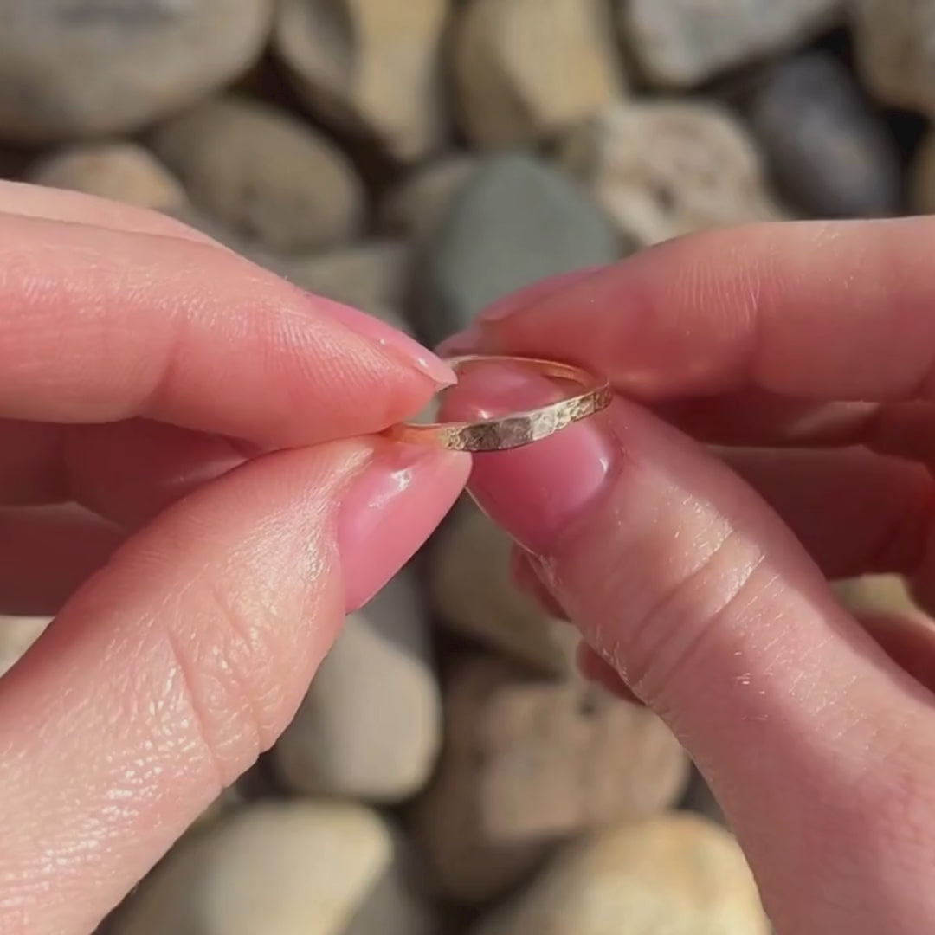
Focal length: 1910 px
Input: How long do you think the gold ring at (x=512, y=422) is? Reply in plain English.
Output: Around 1.9 cm, longest side.
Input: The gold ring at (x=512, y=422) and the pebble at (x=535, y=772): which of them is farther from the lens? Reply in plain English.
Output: The pebble is the more distant one.
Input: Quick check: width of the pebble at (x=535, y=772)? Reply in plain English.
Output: Around 3.5 cm across.
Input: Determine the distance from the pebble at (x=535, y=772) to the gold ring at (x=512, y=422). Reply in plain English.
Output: About 10.5 cm.
